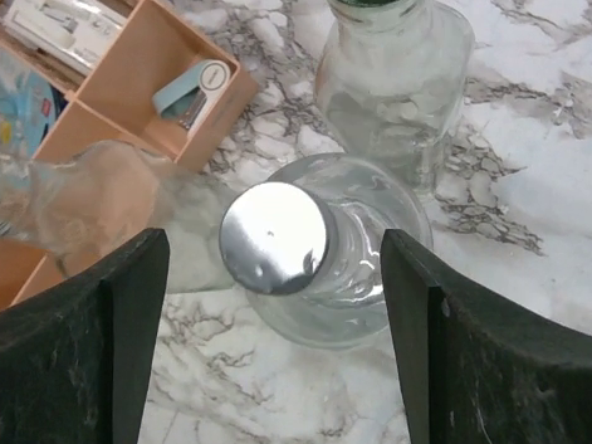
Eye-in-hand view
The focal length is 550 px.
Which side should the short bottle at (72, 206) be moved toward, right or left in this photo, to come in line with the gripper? right
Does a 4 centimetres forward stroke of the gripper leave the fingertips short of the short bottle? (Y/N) N
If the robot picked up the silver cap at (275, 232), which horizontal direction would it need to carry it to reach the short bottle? left
